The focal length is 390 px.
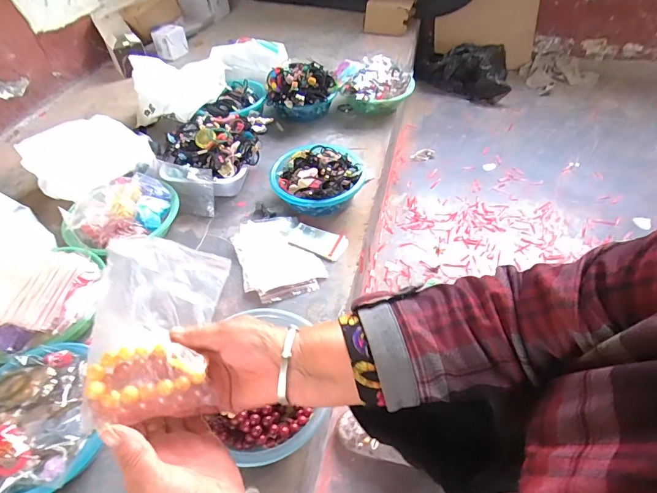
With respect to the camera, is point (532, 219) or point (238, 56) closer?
point (532, 219)

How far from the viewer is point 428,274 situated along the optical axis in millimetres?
1034

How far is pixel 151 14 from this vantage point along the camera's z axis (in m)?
1.558

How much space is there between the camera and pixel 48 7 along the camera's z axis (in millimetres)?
1363

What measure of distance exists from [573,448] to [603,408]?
0.100 ft

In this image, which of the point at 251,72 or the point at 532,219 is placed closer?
the point at 532,219

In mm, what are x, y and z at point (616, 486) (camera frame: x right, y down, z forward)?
(139, 116, 188)

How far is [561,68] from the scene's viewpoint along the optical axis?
175.9 cm

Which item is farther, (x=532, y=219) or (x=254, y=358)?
(x=532, y=219)

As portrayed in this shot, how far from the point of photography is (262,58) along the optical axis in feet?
4.293

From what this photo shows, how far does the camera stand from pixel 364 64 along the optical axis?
4.001 feet

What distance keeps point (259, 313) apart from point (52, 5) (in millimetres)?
1484

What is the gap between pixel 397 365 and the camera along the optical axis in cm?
31.2

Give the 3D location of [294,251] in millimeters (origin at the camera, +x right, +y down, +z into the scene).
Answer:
(-76, 10, 860)

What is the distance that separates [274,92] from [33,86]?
880 mm

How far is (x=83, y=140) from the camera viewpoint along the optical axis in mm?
1047

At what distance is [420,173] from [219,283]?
1092 millimetres

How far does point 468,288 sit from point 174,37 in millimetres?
1731

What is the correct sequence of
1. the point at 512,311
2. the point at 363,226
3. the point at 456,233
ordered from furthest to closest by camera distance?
the point at 456,233, the point at 363,226, the point at 512,311

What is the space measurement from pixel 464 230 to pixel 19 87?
1512 mm

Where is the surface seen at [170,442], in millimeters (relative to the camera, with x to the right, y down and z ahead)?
(-130, 161, 318)

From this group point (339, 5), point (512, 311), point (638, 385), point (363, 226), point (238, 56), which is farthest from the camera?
point (339, 5)

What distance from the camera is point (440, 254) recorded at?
1057mm
